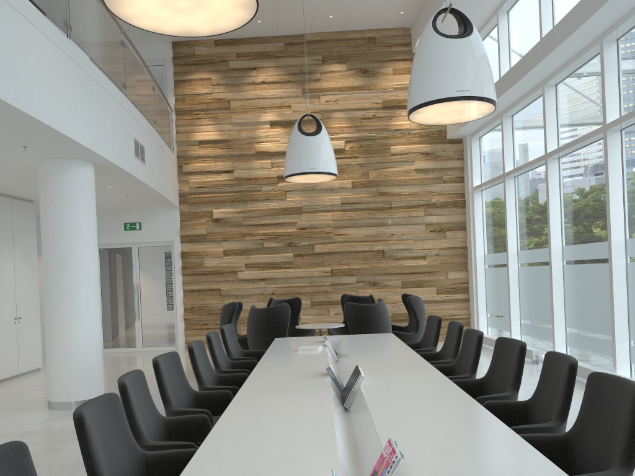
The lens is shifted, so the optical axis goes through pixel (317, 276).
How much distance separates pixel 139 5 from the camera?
3096 millimetres

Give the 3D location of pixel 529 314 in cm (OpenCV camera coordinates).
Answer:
(364, 66, 942)

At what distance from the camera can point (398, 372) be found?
4.28 meters

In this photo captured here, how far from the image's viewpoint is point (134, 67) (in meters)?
8.59

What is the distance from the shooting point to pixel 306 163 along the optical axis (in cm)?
850

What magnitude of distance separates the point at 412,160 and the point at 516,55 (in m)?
2.95

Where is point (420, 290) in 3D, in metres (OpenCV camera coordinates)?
(2.19, 0.32, 11.69)

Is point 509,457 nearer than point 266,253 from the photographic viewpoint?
Yes

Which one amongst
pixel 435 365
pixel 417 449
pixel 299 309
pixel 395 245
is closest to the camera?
pixel 417 449

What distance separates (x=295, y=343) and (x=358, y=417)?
3.15m

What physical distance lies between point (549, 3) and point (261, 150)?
6052mm

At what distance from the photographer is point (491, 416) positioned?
9.57 ft

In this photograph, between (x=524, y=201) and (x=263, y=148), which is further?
(x=263, y=148)

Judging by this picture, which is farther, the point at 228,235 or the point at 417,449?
the point at 228,235

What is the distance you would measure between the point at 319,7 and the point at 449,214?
4872 millimetres

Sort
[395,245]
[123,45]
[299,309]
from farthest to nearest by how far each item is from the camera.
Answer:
1. [395,245]
2. [299,309]
3. [123,45]

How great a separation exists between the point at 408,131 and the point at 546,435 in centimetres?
966

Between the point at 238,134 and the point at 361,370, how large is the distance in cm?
887

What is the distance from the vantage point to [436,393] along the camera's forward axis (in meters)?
3.50

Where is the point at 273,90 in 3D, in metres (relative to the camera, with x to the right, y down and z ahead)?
(-0.94, -3.98, 11.81)

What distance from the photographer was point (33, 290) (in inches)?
389

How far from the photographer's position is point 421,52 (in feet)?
17.5

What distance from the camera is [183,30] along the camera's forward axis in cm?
343
